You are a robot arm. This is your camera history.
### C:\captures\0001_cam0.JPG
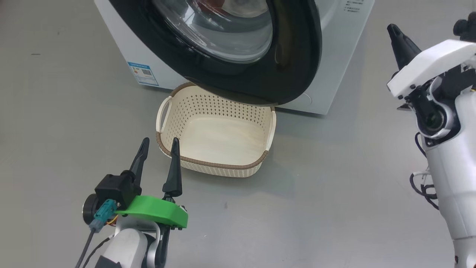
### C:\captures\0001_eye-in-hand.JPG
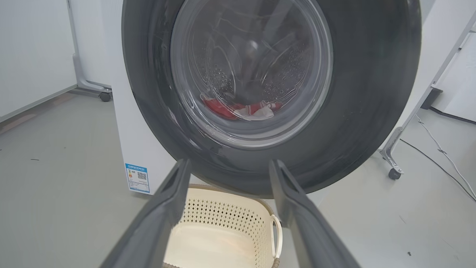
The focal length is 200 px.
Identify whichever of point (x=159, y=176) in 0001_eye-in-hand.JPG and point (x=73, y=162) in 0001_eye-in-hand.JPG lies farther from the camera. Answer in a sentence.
Depth comparison of point (x=159, y=176) in 0001_eye-in-hand.JPG and point (x=73, y=162) in 0001_eye-in-hand.JPG: the farther is point (x=73, y=162) in 0001_eye-in-hand.JPG.
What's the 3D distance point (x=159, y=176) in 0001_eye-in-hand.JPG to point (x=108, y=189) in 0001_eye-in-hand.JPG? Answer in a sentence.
Between point (x=159, y=176) in 0001_eye-in-hand.JPG and point (x=108, y=189) in 0001_eye-in-hand.JPG, the distance is 22.1cm.
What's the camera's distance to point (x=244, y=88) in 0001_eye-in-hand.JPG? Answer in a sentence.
The camera's distance to point (x=244, y=88) in 0001_eye-in-hand.JPG comes out to 47.6cm.
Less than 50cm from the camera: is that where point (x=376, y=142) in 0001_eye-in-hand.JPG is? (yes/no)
yes
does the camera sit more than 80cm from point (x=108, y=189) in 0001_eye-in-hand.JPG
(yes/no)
no
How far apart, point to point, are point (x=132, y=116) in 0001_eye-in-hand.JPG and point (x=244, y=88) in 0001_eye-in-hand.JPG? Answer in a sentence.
Measured point to point, point (x=132, y=116) in 0001_eye-in-hand.JPG and point (x=244, y=88) in 0001_eye-in-hand.JPG are 28.1cm apart.
